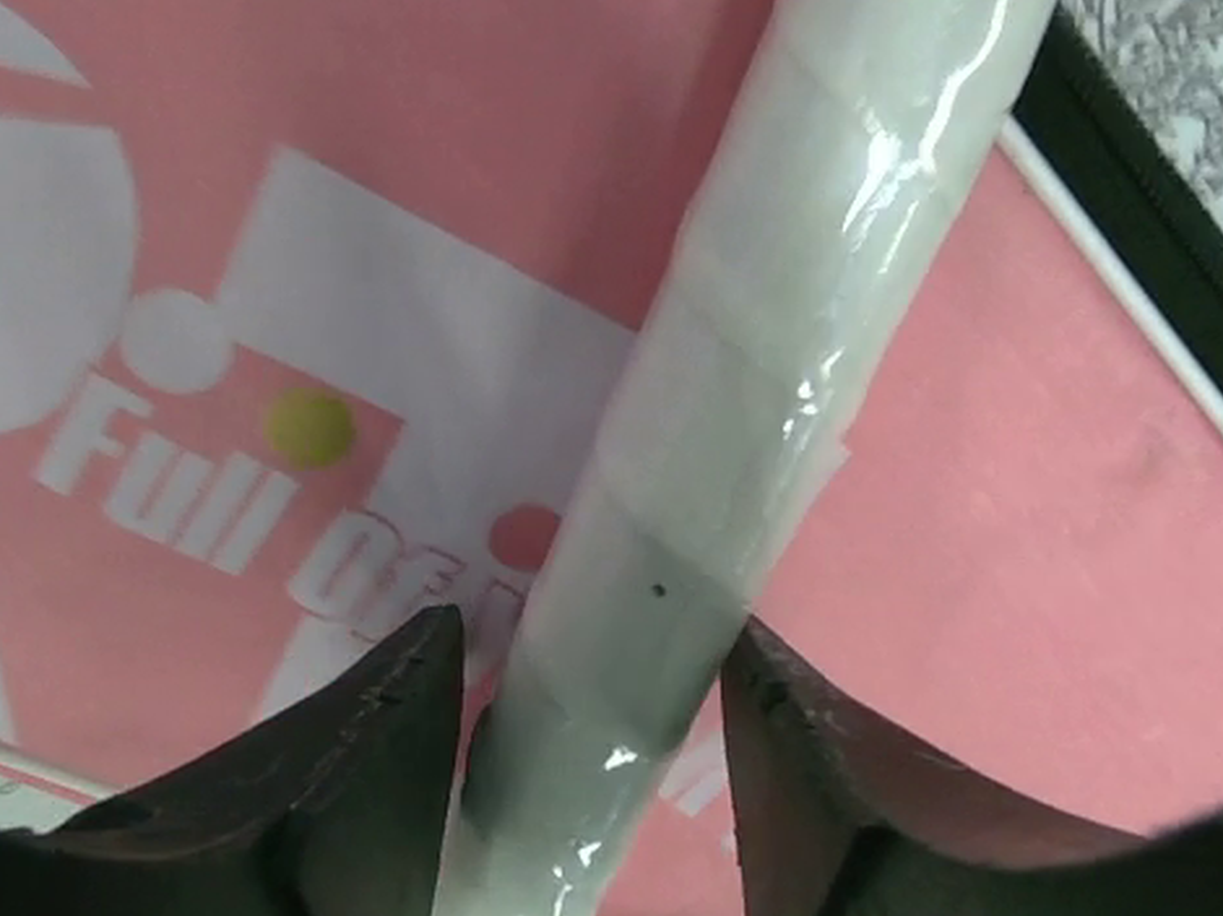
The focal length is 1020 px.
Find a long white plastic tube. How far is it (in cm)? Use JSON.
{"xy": [888, 74], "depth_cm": 10.0}
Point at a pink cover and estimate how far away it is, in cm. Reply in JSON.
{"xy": [222, 212], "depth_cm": 11.9}
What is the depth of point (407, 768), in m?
0.10
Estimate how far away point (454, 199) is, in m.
0.12
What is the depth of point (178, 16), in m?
0.11
